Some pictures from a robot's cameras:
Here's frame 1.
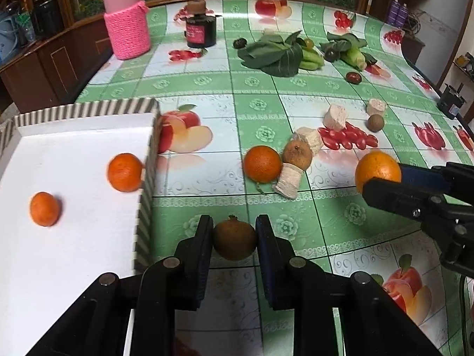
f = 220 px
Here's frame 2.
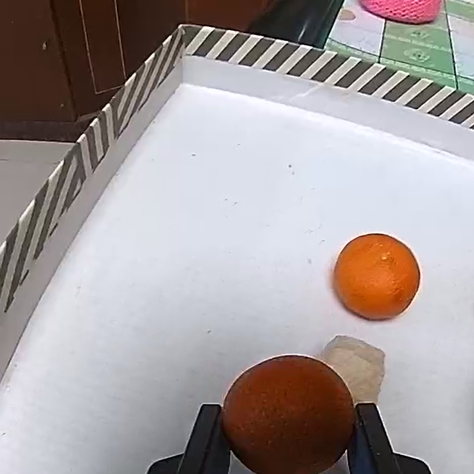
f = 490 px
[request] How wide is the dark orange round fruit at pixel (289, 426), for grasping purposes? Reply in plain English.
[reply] Around 3.0 cm across.
